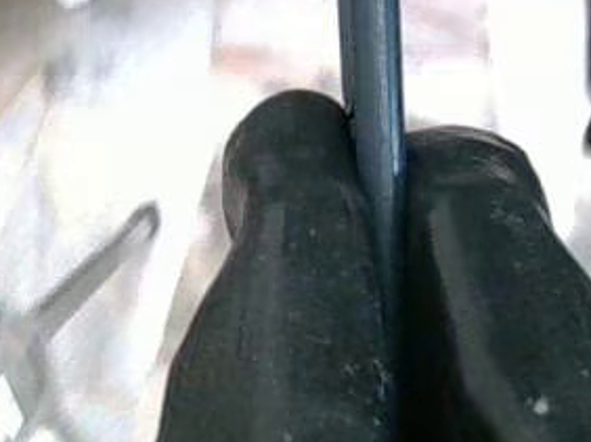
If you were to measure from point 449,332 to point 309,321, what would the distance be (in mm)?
11

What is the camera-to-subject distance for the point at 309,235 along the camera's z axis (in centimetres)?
7.0

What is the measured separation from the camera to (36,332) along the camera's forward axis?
1.926 feet

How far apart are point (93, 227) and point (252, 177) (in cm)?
87.2

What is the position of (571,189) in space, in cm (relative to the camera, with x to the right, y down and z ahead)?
(26.6, -3.1, 81.7)

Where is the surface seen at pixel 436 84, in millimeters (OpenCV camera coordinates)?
(150, -145, 891)

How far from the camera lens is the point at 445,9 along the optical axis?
36.35 inches

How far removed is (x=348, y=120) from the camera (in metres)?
0.088

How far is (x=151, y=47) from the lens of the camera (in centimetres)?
100.0

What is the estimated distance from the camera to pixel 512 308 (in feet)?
0.206

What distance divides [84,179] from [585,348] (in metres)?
0.930

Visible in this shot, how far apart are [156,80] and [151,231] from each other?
18.9 centimetres

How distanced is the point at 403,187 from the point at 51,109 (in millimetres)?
975

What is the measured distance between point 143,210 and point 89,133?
14.0 centimetres

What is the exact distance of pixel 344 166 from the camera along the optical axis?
0.268 ft

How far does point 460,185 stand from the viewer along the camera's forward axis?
7.4 cm

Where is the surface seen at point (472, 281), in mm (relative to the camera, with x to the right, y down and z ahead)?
(13, 4, 65)

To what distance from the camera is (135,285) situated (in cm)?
89.1
